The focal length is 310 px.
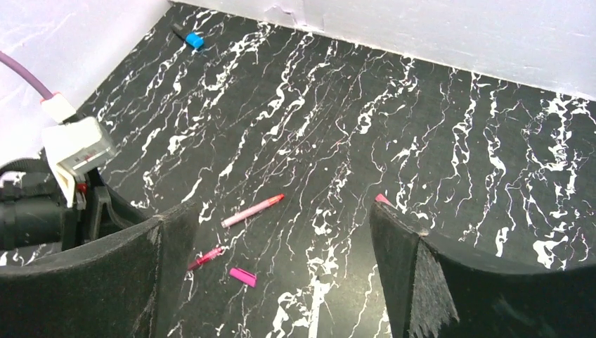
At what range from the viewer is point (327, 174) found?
499 millimetres

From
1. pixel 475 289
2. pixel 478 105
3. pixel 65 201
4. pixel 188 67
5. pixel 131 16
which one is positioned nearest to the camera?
pixel 475 289

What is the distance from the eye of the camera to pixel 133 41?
0.707 metres

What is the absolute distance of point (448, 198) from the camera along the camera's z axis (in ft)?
1.501

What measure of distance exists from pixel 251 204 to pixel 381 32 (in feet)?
1.346

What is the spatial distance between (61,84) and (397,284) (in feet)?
2.532

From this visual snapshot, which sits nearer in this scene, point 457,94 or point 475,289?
point 475,289

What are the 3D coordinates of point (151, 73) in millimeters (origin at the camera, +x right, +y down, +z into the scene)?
(-318, -213, 656)

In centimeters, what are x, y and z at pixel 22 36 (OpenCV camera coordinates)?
(-49.7, -24.4, 54.5)

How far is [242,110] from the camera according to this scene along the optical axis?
0.581 m

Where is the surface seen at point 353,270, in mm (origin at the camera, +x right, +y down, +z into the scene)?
(77, 138, 428)

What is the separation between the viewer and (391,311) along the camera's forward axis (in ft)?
0.384

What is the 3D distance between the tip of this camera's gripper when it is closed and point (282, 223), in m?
0.328

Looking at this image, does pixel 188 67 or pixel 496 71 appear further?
pixel 188 67

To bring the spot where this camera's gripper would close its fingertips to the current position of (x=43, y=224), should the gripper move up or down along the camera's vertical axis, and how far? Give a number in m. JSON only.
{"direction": "down", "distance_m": 0.031}

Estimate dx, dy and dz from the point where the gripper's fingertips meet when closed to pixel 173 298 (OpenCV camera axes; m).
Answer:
(-0.042, 0.032, -0.030)

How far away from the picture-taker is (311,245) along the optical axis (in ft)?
1.480

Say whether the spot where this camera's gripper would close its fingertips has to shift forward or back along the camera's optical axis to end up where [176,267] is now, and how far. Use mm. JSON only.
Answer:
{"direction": "back", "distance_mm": 27}

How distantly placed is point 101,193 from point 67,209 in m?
0.030

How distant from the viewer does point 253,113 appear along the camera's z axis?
57.4 centimetres

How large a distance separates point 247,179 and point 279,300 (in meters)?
0.198

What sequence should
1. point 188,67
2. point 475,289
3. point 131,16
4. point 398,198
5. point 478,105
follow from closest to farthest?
1. point 475,289
2. point 398,198
3. point 478,105
4. point 188,67
5. point 131,16

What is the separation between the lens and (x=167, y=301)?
0.373ft

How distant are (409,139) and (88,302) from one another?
0.506 meters

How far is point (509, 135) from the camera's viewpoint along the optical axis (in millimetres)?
492

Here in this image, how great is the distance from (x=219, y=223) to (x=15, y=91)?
469 millimetres

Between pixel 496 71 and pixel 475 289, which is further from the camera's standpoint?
pixel 496 71
